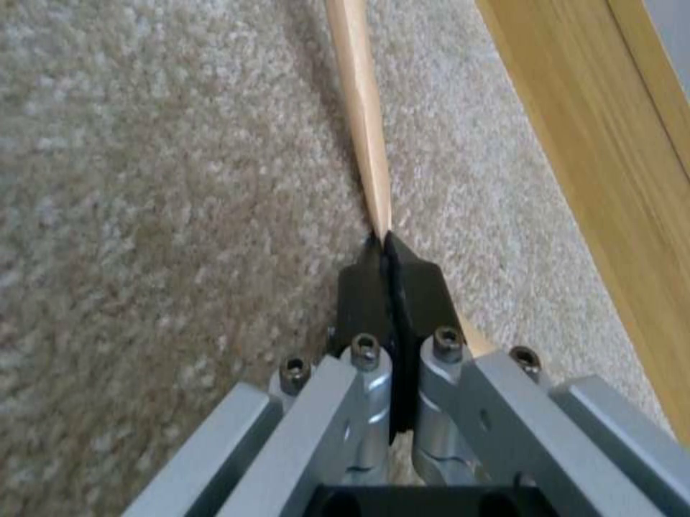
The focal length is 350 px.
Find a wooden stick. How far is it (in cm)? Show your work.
Location: (348, 31)
Edge pixels: (349, 122), (380, 116)
Span in pixels = √((380 − 349)² + (122 − 116)²) = 32 px
True span ≈ 1.2 cm
Distance = focal length × true span ÷ span in pixels = 350 × 1.2 ÷ 32 = 13.1 cm
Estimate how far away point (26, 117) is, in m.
0.07
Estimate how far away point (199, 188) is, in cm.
9.3
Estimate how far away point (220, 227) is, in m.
0.09
